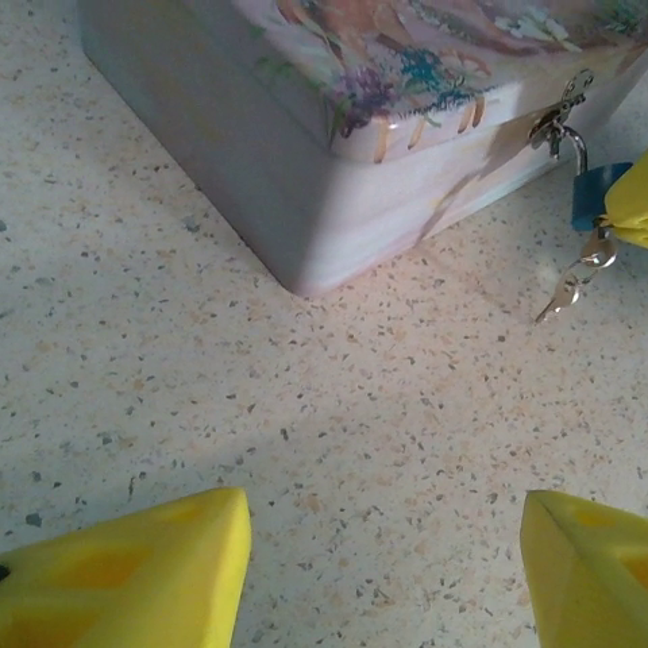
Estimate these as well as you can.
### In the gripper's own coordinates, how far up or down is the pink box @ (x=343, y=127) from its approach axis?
up: 5.6 centimeters

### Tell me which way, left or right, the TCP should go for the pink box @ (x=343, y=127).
left

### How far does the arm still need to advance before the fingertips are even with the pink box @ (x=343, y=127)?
approx. 8.0 centimeters

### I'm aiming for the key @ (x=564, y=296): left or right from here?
right

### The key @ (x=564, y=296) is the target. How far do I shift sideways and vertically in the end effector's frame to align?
right: 7.9 centimeters; down: 2.2 centimeters

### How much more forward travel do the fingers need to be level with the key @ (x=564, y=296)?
approx. 14.7 centimeters

